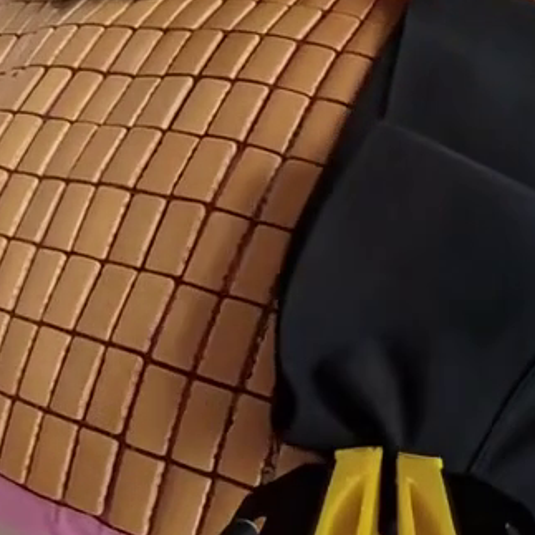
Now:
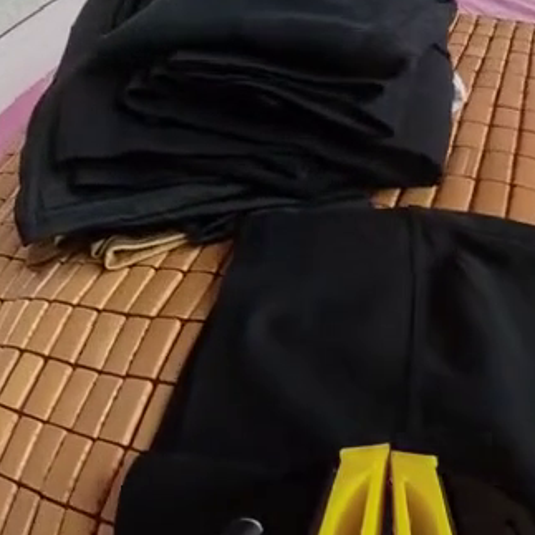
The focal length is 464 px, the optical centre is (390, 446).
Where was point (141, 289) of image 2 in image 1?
[180, 11]
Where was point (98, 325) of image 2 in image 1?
[134, 39]
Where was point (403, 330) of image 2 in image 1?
[439, 55]
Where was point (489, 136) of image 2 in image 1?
out of view
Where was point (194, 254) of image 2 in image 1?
out of view
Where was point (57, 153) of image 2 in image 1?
out of view
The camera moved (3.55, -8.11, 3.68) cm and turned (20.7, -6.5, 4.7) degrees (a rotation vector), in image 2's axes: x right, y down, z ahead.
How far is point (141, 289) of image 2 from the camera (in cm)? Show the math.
Match in image 1: (180, 11)
Lens distortion: too large to triangulate
Depth by eye ≈ 27.7 cm
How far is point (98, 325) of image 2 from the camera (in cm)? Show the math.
Match in image 1: (134, 39)
Lens distortion: too large to triangulate
Depth by eye ≈ 26.6 cm
